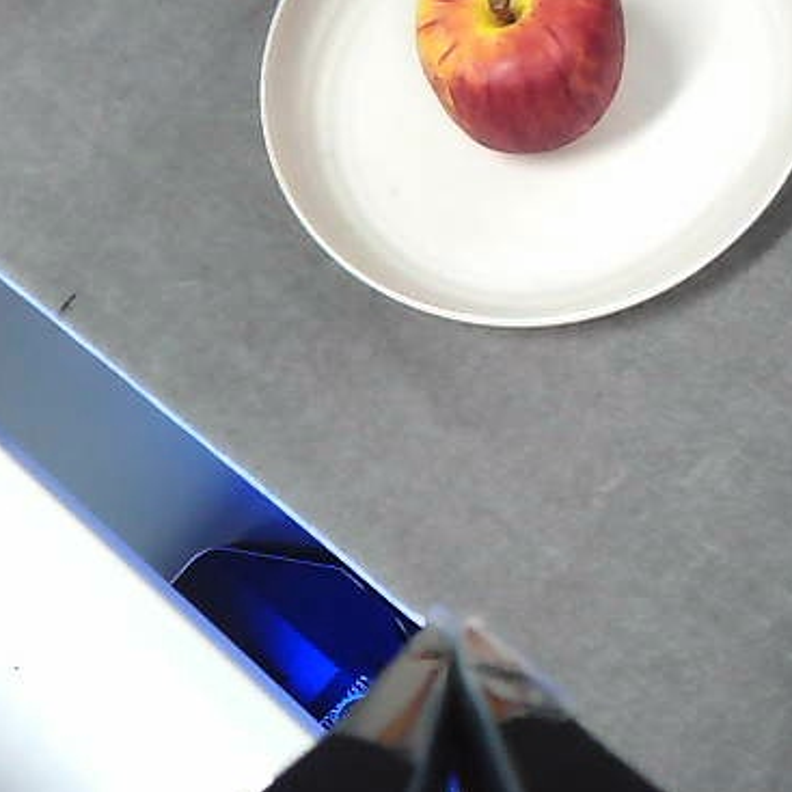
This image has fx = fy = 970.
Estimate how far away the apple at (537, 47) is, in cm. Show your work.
True span ~ 6.8 cm
Edge pixels: (417, 47), (624, 47)
Span in the image = 624 - 417 = 207 px
Depth = focal length * true span / span in the image = 970 * 6.8 / 207 = 31.9 cm
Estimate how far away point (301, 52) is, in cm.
37.7
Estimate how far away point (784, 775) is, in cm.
30.6
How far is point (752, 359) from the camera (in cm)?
33.6
